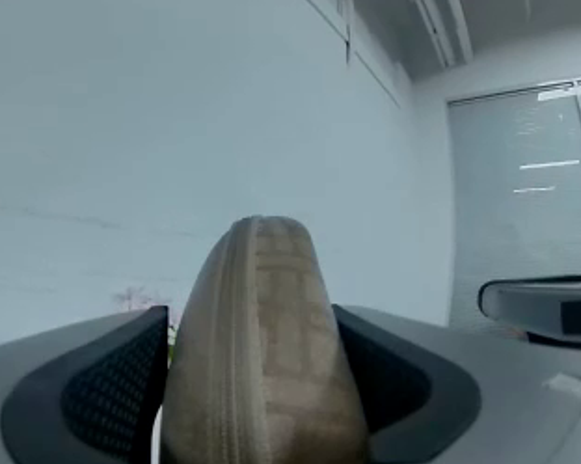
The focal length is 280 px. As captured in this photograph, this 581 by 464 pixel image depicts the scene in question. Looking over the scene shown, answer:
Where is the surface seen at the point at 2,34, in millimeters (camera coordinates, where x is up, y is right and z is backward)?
(332, -500, -257)

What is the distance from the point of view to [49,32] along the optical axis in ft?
1.058

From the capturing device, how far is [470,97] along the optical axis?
6.590 feet

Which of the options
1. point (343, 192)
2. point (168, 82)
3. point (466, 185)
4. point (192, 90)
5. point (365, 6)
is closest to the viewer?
point (168, 82)

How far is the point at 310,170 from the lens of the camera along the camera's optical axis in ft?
3.322

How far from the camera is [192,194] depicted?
0.631 m

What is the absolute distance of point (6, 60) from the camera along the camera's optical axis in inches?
10.89

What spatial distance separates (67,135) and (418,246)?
2369 mm

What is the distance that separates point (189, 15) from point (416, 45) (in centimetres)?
252.0

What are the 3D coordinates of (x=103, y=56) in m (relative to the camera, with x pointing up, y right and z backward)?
(0.350, -0.375, -0.418)

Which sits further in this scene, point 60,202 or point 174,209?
point 174,209

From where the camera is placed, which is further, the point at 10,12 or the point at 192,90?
the point at 192,90

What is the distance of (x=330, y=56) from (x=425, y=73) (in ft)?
5.301

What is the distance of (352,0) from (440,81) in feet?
3.986

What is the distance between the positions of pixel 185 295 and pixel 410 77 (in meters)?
2.623

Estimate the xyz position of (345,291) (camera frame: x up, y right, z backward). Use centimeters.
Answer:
(-26.4, 24.3, -126.6)

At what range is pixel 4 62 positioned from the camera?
0.903ft

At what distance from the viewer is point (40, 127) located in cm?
35.3

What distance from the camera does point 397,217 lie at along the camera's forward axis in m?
1.807

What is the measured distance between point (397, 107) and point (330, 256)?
136.4 cm

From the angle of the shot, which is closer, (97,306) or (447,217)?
(97,306)

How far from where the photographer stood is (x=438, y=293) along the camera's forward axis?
83.42 inches

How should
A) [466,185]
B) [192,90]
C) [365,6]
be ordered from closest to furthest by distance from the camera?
[192,90]
[365,6]
[466,185]
